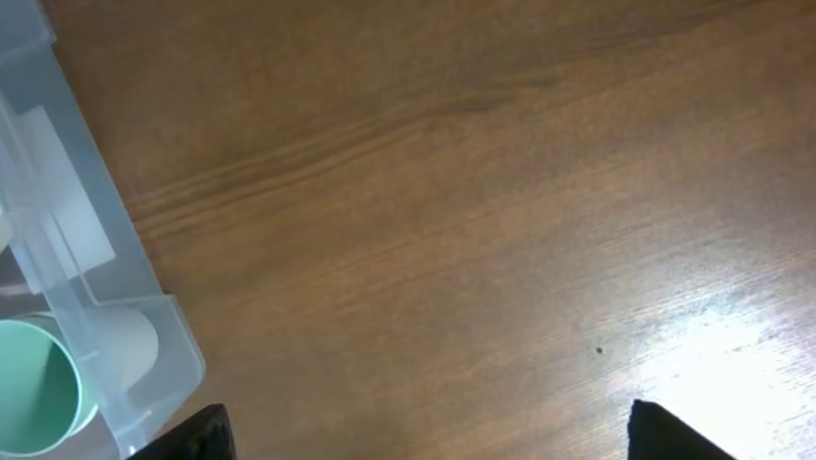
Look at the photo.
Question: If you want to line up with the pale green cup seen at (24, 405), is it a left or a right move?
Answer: left

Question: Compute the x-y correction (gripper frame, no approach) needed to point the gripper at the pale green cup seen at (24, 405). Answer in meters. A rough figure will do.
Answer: 0.23 m to the left / 0.14 m down

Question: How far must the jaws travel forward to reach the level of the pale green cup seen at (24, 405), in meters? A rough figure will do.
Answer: 0.16 m

